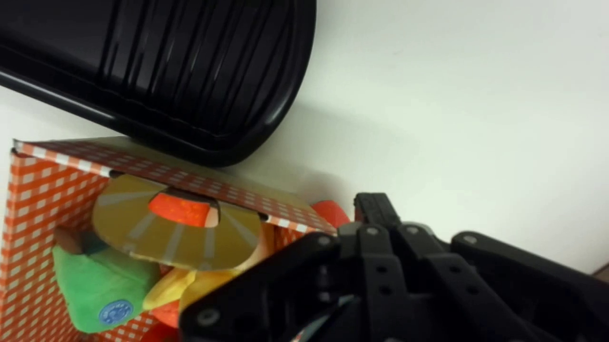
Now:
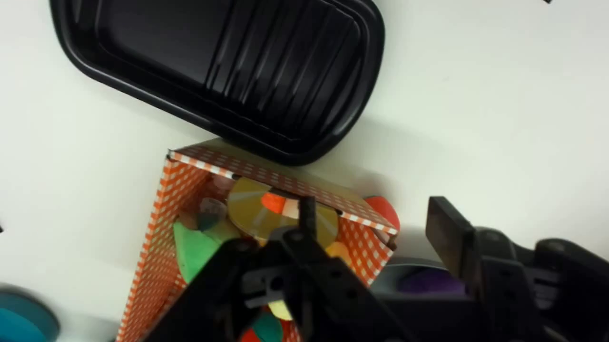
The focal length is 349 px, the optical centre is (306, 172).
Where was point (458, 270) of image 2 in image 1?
on the gripper
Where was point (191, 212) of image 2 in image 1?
[72, 230]
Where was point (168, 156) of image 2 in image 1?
[14, 149]
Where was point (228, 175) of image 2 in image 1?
[104, 173]
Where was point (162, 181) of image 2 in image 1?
[11, 186]
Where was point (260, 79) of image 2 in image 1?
[171, 60]
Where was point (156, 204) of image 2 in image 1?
[7, 220]
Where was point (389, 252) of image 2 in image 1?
hidden
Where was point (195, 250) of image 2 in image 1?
[80, 282]
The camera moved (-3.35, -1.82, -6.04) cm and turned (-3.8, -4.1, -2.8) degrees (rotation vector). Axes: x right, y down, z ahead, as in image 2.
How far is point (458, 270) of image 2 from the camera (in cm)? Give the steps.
Same point in image 1: it moves with the camera, so can't triangulate
Depth by eye: about 13.7 cm
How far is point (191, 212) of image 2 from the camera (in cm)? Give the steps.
Same point in image 1: (72, 230)
Lens distortion: small
With the camera's turn undone = (72, 230) rotated by (3.8, 4.1, 2.8) degrees = (106, 194)
Parallax in x = 106 - 191 = -85 px
Pixels from centre = 106 - 306 = -200 px
Depth = (focal length * move right - pixels from centre * move ahead) / parallax = (349 * (-3.35) - (-200) * (-6.04)) / (-85) = (-1169.15 - 1208) / (-85) = -2377.15 / (-85) = 28.0 cm
